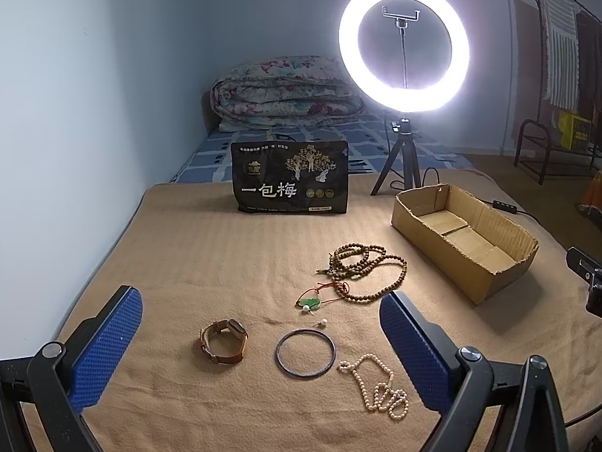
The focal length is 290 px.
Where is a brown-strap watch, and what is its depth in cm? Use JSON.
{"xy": [229, 323], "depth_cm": 34.1}
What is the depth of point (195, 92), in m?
1.126
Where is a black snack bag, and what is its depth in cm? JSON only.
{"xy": [276, 175], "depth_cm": 58.1}
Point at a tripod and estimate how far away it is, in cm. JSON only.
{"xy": [403, 129], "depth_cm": 51.0}
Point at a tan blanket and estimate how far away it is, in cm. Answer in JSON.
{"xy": [177, 420], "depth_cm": 24.0}
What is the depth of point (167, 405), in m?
0.257
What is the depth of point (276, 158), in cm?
56.8
